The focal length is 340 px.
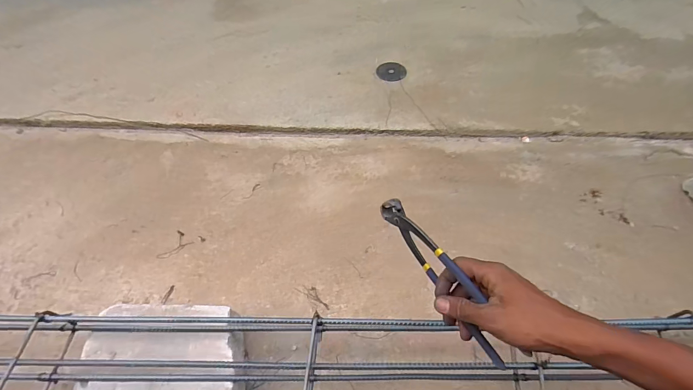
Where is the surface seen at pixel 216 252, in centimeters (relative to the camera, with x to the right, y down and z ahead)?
(-26.9, 12.0, 69.8)

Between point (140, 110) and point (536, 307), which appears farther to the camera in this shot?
point (140, 110)

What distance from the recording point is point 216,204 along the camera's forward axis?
77.3 centimetres

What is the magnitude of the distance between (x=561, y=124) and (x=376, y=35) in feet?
2.263

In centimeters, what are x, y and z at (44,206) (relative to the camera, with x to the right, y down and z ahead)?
(-71.4, 2.7, 79.6)

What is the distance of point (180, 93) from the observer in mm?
1027

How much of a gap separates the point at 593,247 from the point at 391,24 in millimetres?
979

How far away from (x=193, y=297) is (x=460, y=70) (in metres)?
0.954

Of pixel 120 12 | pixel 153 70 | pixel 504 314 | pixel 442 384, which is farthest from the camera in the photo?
pixel 120 12

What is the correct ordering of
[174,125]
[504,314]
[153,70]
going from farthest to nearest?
[153,70] > [174,125] > [504,314]

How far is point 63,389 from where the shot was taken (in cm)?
56.2

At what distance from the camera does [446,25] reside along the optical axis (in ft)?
3.881

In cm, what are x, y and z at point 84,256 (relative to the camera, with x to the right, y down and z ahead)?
(-54.8, 12.8, 70.4)

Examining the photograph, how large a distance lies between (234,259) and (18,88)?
1003 mm

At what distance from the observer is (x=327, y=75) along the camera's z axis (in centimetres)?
104.0

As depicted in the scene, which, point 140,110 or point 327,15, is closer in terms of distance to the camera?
point 140,110

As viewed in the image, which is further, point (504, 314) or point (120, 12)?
point (120, 12)

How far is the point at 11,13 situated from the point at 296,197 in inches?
61.87

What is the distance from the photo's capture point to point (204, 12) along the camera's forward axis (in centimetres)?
130.3

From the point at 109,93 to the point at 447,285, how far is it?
3.800 feet

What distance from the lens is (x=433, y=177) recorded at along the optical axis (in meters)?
0.801

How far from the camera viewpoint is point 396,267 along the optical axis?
665mm

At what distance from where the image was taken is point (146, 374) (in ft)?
1.625
